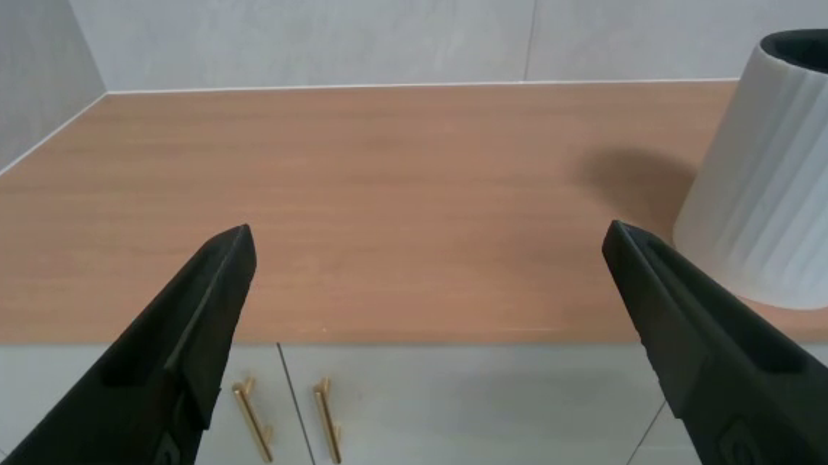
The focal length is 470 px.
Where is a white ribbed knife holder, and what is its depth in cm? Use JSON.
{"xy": [788, 168], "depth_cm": 36.1}
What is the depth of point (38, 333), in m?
0.429
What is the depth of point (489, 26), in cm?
80.3
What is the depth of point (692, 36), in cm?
80.2
